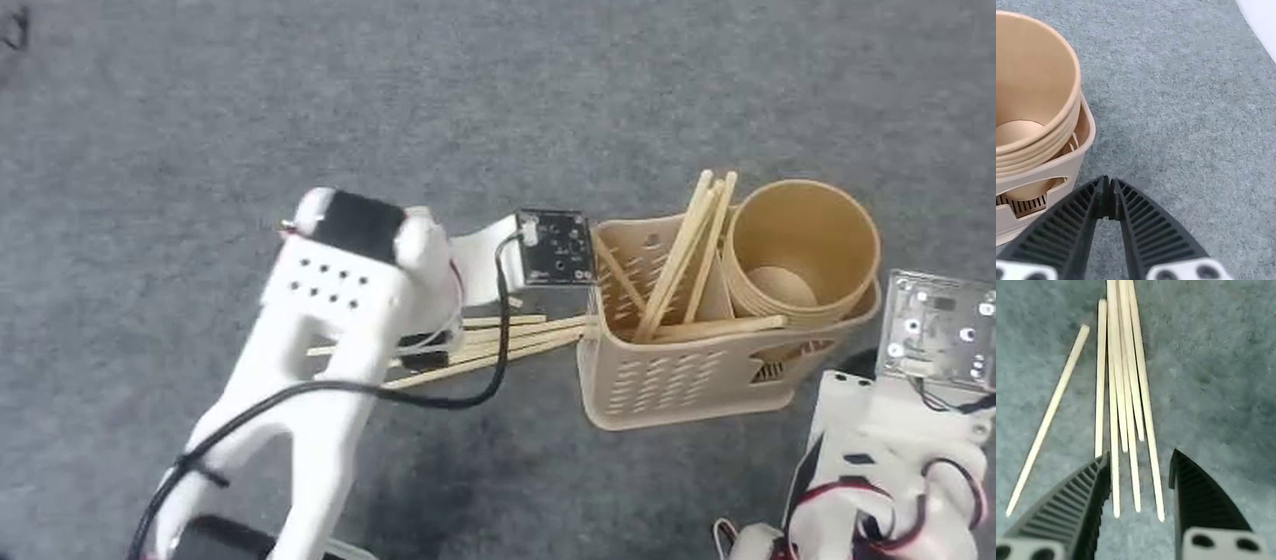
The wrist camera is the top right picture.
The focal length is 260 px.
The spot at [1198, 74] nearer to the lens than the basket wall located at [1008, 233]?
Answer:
no
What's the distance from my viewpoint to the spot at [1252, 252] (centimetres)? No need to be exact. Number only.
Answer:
30
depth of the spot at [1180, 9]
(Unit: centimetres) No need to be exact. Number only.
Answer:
47
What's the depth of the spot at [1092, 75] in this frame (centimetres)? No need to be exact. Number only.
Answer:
36
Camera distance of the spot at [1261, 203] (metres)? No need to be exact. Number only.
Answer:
0.33
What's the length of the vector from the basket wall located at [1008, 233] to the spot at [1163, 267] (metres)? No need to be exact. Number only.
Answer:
0.18
